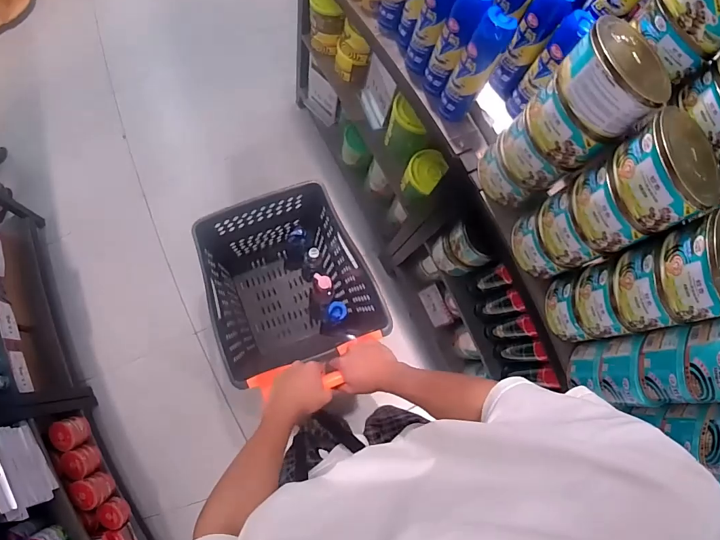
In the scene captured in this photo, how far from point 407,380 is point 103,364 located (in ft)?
4.228

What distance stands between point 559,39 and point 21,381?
1.568 metres

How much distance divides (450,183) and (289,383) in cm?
55.7

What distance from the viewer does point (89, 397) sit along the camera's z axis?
127.1cm

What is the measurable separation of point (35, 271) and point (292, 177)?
1278 millimetres

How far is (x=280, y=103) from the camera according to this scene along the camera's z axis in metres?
1.947

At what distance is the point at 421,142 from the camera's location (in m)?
1.014

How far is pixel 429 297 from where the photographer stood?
1384 mm

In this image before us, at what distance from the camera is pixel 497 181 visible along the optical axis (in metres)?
0.742

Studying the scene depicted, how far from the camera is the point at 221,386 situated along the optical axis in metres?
1.414

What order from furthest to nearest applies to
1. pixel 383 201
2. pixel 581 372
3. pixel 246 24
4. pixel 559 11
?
pixel 246 24, pixel 383 201, pixel 581 372, pixel 559 11

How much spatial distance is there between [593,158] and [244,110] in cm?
182.1

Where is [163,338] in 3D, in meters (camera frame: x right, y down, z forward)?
(-0.715, 0.265, 1.421)

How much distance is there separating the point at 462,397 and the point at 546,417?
6.80 inches

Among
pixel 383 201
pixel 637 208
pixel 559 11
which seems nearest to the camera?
pixel 637 208

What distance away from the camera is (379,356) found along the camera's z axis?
27.61 inches

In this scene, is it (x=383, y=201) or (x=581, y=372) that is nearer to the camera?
(x=581, y=372)

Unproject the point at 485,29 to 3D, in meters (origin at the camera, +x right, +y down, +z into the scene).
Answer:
(0.214, -0.378, 0.575)

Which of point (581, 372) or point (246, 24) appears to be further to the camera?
point (246, 24)

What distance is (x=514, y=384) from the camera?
42.6cm

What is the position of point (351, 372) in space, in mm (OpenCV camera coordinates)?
(-11, 168, 679)

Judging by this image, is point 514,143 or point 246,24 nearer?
point 514,143

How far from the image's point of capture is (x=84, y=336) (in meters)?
1.369
